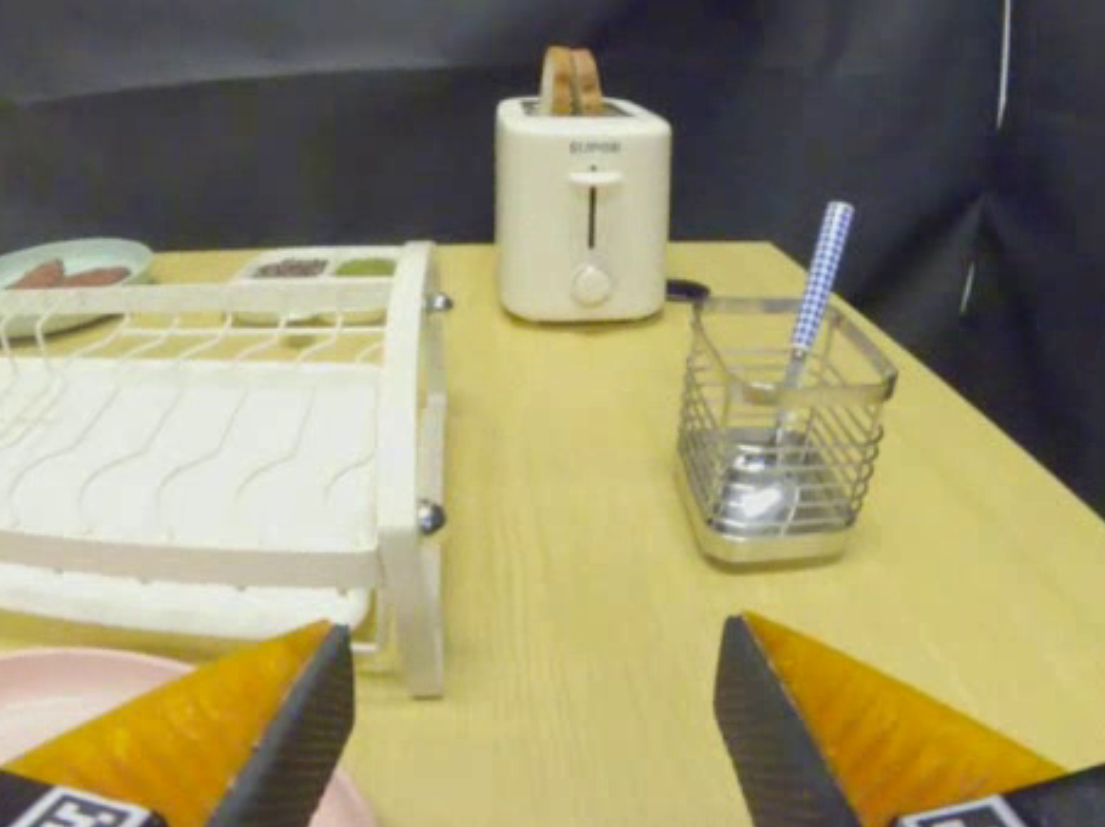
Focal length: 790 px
Does the white toaster measure wider than 0.2 meters across? Write 1 for yes and 0 for no.
0

So how far away from us is the white toaster in this picture (meters)?
0.52

